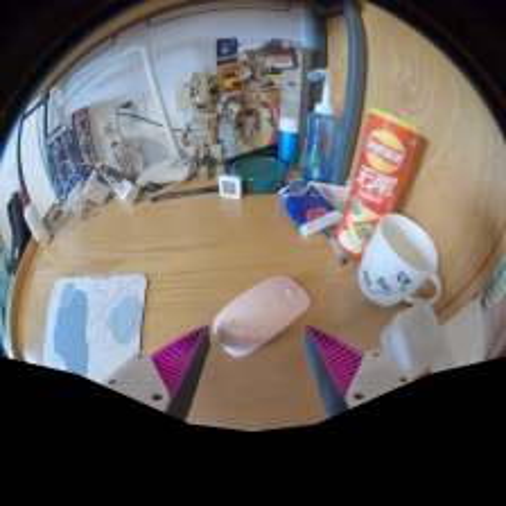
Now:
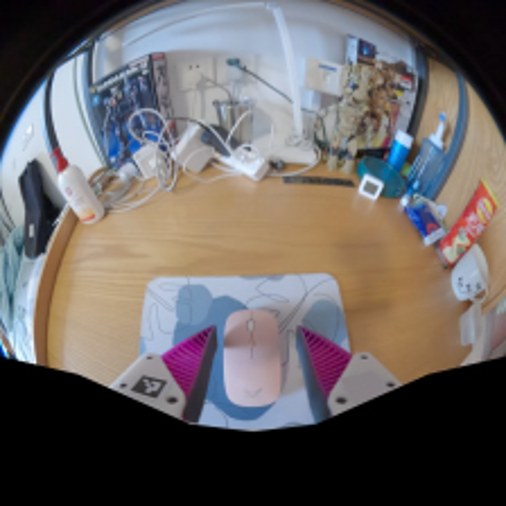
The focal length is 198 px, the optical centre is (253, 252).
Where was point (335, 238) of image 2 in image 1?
[165, 243]
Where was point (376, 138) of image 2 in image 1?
[260, 136]
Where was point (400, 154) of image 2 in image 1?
[291, 144]
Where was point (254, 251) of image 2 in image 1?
[103, 259]
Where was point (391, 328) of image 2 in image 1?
hidden
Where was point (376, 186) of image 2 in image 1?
[233, 183]
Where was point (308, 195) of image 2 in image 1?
[163, 208]
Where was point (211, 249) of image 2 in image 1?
[84, 259]
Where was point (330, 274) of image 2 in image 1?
[145, 275]
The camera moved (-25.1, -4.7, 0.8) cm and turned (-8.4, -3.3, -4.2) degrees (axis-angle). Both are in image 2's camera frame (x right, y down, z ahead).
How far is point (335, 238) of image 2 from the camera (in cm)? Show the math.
In image 1: (165, 243)
Lens distortion: too large to triangulate
Estimated depth ~ 29.2 cm
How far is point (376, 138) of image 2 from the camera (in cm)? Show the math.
In image 1: (260, 136)
Lens distortion: too large to triangulate
Estimated depth ~ 36.6 cm
